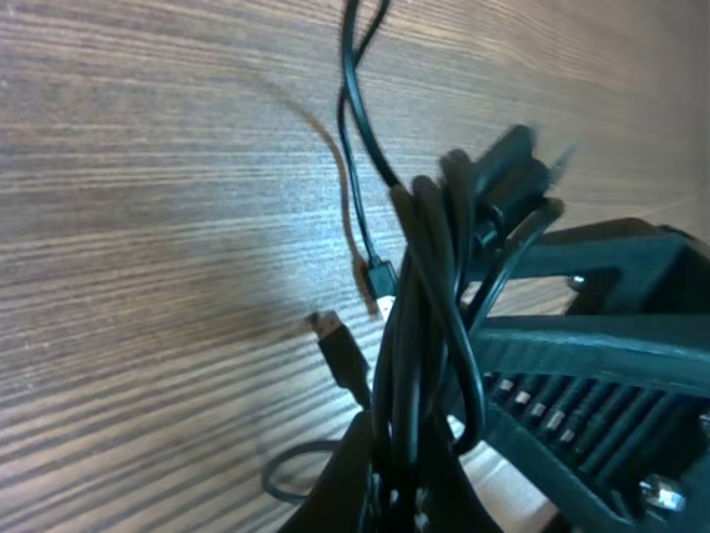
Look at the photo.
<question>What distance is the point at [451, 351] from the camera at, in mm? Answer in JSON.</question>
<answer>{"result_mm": 89}</answer>
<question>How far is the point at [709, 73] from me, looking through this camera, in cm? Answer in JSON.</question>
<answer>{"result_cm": 63.2}</answer>
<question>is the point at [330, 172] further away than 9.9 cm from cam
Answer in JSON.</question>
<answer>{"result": true}</answer>
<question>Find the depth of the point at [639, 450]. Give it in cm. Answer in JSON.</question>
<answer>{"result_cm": 10.3}</answer>
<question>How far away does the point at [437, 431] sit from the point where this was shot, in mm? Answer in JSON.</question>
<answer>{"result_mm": 82}</answer>
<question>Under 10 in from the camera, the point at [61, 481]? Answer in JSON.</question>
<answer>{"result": true}</answer>
